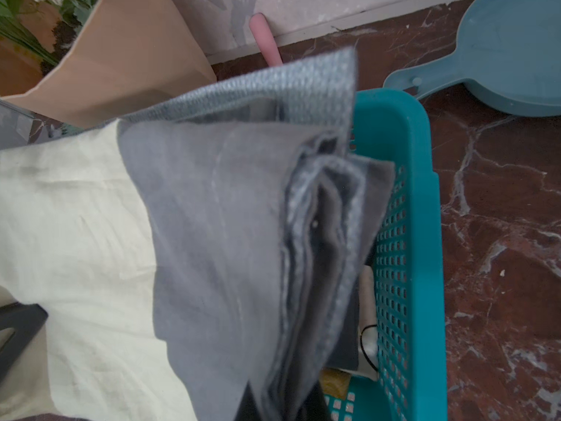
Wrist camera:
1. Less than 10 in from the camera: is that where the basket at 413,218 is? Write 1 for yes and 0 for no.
1
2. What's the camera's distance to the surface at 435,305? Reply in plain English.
Somewhere near 5.7 in.
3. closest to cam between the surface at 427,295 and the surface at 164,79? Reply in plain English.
The surface at 427,295 is closest.
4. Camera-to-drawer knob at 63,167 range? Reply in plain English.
I'd need a view that shows the drawer knob, and this one doesn't.
